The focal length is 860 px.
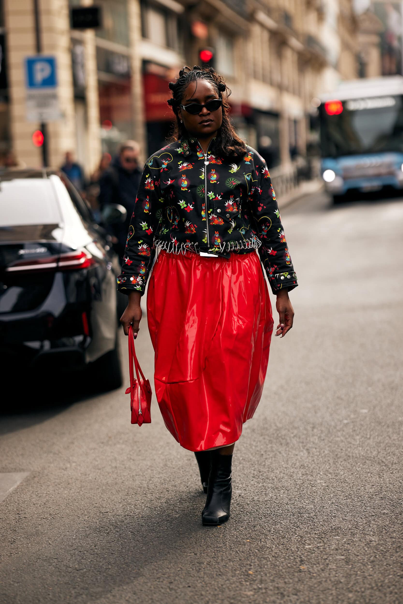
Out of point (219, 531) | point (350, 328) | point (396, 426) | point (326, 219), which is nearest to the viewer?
point (219, 531)

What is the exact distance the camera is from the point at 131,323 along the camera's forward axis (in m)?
3.61

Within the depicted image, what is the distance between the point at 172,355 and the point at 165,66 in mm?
24612

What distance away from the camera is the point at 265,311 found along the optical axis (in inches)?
145

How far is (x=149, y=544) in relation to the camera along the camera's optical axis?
11.0 feet

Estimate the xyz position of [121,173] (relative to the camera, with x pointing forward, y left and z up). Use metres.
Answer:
(9.46, 0.87, 1.41)

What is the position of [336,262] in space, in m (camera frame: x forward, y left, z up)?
(12.80, -2.01, 0.59)

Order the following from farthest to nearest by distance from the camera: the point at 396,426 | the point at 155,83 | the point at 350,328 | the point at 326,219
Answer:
1. the point at 155,83
2. the point at 326,219
3. the point at 350,328
4. the point at 396,426

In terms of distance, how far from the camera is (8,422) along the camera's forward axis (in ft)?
17.5

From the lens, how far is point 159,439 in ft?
15.9

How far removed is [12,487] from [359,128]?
69.7ft

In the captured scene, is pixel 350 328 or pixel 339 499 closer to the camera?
pixel 339 499

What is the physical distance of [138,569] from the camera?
3131 mm

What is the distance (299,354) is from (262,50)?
40491 millimetres

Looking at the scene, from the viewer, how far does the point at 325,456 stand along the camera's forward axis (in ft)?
14.3

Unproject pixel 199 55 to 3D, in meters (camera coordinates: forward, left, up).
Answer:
(15.61, 0.04, 4.48)

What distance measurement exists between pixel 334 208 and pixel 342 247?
367 inches

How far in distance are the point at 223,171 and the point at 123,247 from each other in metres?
5.79

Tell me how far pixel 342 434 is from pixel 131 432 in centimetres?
121

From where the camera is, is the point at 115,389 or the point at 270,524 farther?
the point at 115,389

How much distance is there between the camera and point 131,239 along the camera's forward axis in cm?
359

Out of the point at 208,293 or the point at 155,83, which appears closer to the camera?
the point at 208,293

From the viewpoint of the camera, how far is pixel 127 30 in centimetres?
2352
